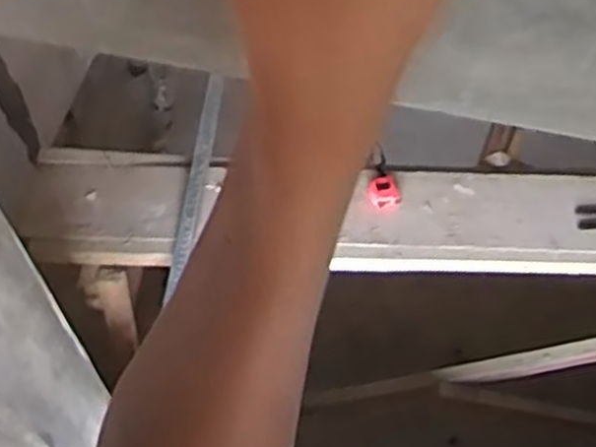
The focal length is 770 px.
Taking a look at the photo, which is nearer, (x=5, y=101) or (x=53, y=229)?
(x=53, y=229)

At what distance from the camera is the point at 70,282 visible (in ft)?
5.599

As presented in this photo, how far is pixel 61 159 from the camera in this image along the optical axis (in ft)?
5.987

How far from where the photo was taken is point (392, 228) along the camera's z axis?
5.679 feet

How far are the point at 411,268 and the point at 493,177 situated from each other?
341 mm

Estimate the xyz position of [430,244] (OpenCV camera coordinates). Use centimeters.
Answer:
(29.4, 4.7, 171.3)

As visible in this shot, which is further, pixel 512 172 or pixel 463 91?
pixel 512 172

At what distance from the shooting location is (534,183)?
1824 mm

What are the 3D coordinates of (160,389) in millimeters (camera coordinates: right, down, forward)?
(-56, 68, 319)

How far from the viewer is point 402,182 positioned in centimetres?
182.8

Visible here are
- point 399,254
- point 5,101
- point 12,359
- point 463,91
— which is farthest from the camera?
point 5,101

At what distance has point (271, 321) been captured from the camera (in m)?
0.251

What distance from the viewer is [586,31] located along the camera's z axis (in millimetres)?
301

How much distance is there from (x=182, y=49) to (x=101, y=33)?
0.039 metres

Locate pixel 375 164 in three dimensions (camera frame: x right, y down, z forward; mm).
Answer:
(189, -142, 1868)

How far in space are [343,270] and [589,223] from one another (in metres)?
0.587

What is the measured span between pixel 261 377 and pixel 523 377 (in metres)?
1.765

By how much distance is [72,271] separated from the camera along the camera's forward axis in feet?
5.627

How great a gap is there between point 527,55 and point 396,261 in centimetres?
142.2

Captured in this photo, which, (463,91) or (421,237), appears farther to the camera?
(421,237)

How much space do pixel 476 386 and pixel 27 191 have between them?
1.186m

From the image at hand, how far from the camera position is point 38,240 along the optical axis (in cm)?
174.9

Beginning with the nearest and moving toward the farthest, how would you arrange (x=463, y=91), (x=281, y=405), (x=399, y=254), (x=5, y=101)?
1. (x=281, y=405)
2. (x=463, y=91)
3. (x=399, y=254)
4. (x=5, y=101)
